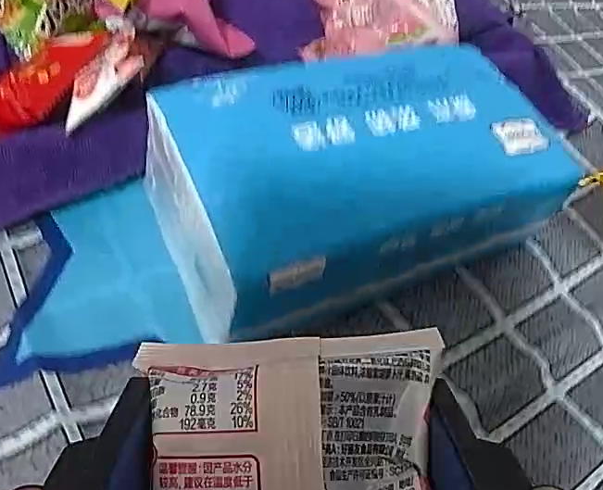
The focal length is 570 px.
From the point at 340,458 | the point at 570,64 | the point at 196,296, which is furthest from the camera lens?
the point at 570,64

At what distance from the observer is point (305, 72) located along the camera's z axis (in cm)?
20.6

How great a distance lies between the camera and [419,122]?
0.660 feet

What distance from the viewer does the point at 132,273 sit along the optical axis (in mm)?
211

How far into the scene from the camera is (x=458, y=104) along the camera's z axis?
0.212 metres

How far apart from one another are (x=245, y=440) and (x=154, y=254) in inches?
5.19

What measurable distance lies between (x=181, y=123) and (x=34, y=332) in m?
0.091

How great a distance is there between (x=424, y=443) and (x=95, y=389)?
12.5 cm

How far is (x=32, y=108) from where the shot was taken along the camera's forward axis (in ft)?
0.651

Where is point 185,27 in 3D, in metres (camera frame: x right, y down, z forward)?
(-0.057, -0.108, 0.263)

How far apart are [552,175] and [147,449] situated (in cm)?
17.9

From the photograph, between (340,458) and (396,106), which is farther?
(396,106)

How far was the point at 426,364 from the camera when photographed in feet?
0.356

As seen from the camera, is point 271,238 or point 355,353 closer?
point 355,353

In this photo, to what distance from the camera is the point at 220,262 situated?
0.161m

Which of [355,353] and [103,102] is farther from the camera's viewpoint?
[103,102]

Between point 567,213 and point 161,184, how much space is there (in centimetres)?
20.3

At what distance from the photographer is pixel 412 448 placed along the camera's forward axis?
0.098 metres

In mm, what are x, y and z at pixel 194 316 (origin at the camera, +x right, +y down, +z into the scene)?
(-39, 26, 204)

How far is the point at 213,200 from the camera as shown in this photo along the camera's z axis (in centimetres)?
16.8

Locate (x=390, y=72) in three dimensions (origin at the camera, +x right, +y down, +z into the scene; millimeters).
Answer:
(35, -68, 216)

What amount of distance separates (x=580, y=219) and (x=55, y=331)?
255 mm

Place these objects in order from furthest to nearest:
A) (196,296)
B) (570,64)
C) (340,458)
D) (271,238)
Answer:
1. (570,64)
2. (196,296)
3. (271,238)
4. (340,458)
